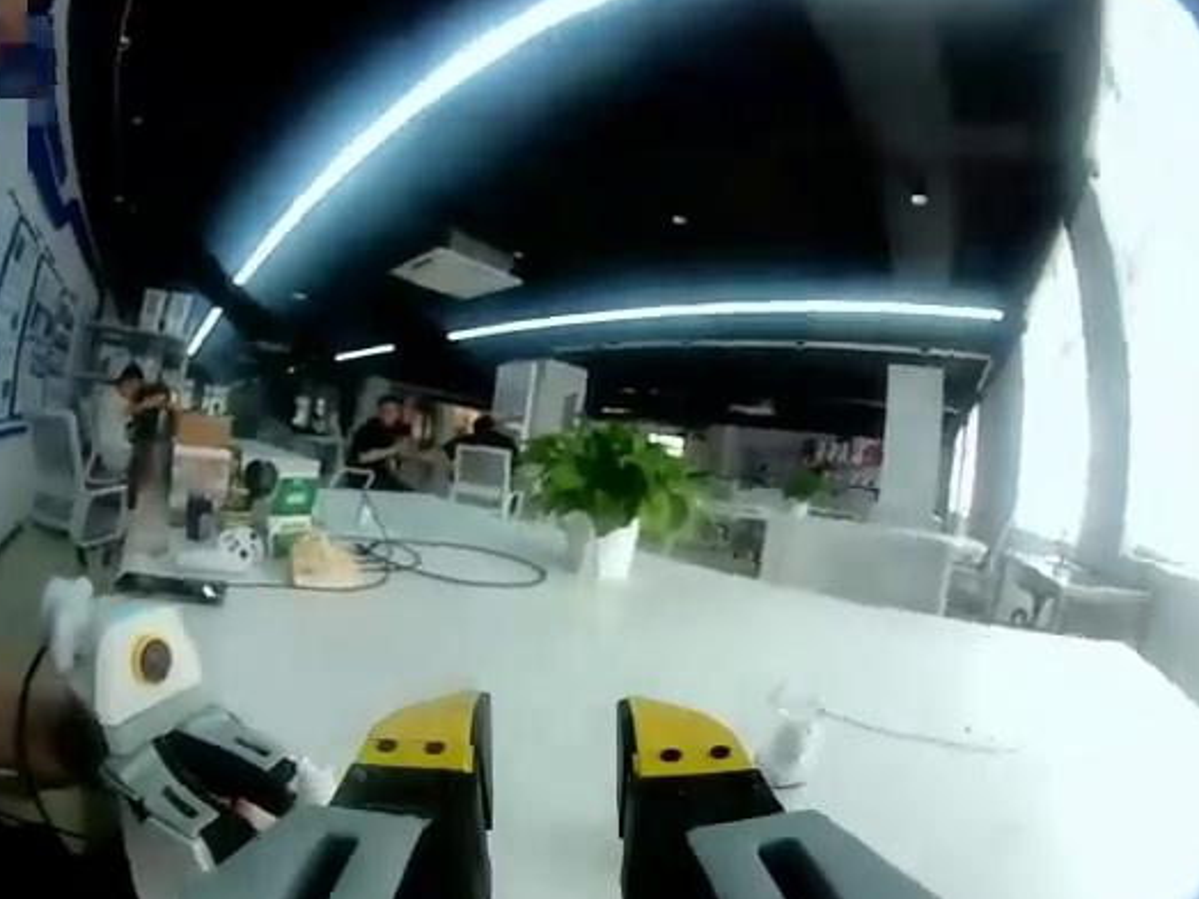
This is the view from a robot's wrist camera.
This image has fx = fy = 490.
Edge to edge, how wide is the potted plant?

About 27.7 cm, judging by the image.

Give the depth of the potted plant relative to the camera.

About 90.7 cm.

